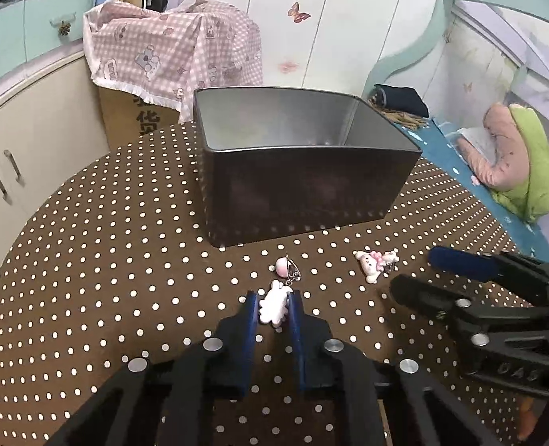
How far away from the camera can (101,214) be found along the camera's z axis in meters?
0.153

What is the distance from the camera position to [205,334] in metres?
0.114

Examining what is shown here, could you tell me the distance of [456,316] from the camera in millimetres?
86

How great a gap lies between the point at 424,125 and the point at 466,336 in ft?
5.409

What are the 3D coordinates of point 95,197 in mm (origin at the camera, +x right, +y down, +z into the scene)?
(-146, -23, 163)

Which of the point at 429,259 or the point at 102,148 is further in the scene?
the point at 102,148

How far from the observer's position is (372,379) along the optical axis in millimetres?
58

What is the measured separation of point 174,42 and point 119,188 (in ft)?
2.104

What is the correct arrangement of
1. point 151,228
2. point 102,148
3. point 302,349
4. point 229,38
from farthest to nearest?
point 102,148
point 229,38
point 151,228
point 302,349

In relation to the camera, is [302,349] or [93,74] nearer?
[302,349]

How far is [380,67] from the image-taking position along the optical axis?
1.183 metres

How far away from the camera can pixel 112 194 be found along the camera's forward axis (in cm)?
16.9

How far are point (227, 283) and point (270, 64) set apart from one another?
1.488 metres

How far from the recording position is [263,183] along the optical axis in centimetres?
12.3

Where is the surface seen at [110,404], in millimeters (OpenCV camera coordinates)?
(-48, 52, 45)

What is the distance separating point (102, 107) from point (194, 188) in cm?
91.4

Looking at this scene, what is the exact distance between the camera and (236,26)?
0.819 m

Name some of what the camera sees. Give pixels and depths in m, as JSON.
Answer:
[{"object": "white charm", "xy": [274, 307], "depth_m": 0.126}, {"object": "dotted tablecloth", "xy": [114, 288], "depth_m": 0.119}]
